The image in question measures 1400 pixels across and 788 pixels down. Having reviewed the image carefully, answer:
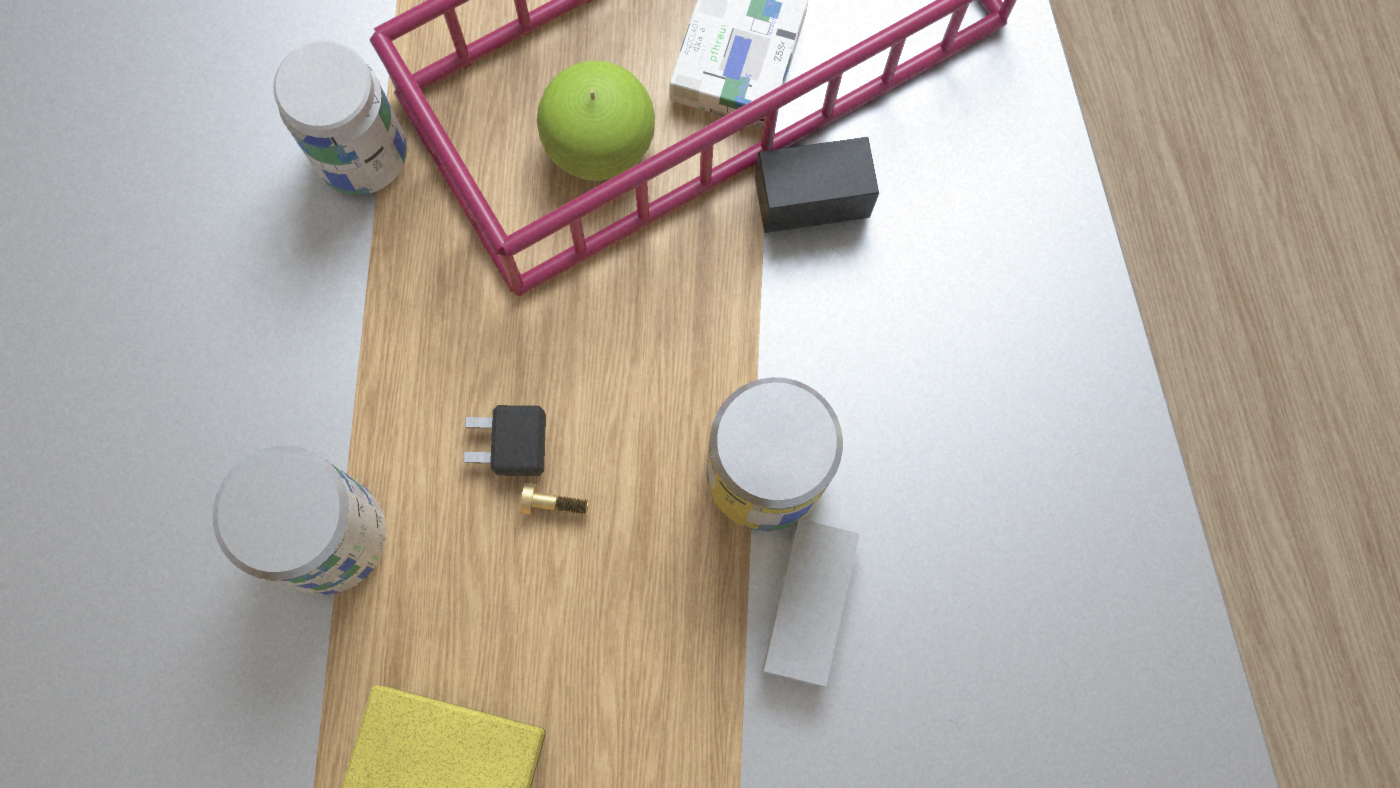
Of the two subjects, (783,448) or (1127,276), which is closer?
(783,448)

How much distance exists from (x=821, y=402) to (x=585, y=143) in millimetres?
226

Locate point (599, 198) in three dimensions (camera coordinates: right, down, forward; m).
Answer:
(-0.059, -0.115, 0.836)

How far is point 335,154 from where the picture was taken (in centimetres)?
85.4

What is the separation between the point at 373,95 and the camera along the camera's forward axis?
2.752 ft

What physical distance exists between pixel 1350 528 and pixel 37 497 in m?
1.581

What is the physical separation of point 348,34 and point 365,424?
0.877ft

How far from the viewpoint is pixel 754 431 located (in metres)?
0.785

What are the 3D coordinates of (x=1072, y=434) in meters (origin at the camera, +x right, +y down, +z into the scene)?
(0.236, 0.026, 0.899)

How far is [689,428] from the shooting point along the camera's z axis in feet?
2.941

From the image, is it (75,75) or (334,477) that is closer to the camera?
(334,477)

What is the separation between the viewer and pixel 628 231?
2.994 ft

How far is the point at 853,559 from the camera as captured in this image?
0.853 meters

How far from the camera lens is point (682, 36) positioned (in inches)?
37.57

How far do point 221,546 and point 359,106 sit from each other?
0.263 metres

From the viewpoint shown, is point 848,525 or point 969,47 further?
point 969,47

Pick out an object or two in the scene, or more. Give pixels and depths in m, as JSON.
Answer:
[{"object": "bolt", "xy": [549, 501], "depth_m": 0.871}, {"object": "plug", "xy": [512, 440], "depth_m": 0.872}]

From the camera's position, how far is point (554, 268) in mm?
905
